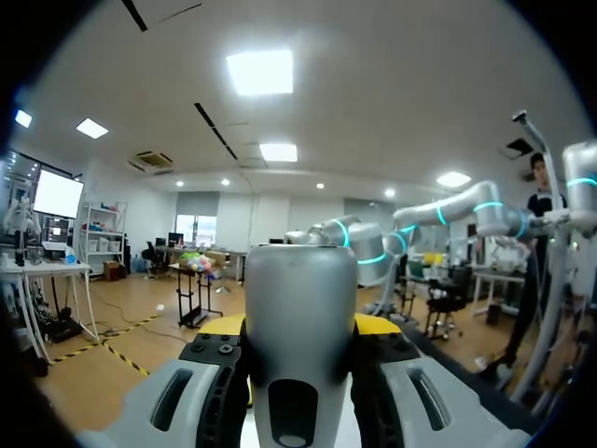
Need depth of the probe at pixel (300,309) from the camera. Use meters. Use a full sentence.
From the viewpoint of this photo, the probe at pixel (300,309) is 0.070 m away.
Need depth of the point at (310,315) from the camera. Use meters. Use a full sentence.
From the viewpoint of this photo, the point at (310,315) is 0.070 m away.
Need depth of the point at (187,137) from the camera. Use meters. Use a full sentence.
From the viewpoint of this photo, the point at (187,137) is 2.494 m away.
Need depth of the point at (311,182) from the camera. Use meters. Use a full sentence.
From the viewpoint of this photo, the point at (311,182) is 4.407 m away.
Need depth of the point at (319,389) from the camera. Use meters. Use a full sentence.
From the viewpoint of this photo, the point at (319,389) is 0.068 m away.
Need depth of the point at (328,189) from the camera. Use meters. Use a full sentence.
From the viewpoint of this photo, the point at (328,189) is 4.770 m away.
